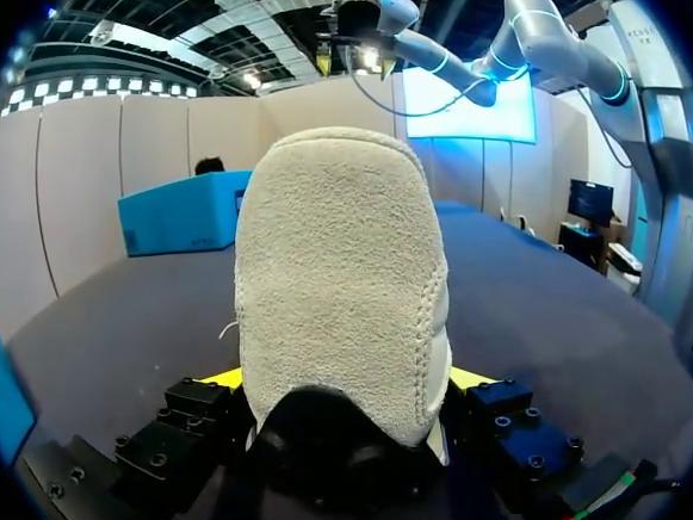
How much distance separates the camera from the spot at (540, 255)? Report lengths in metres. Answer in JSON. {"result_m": 0.332}
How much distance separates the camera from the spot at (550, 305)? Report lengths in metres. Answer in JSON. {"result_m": 0.194}
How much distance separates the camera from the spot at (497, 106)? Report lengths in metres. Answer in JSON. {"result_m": 1.334}
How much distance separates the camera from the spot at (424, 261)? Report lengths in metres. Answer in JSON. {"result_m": 0.063}
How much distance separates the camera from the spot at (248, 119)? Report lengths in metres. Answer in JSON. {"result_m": 2.319}
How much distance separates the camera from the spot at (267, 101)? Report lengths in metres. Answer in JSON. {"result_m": 2.289}
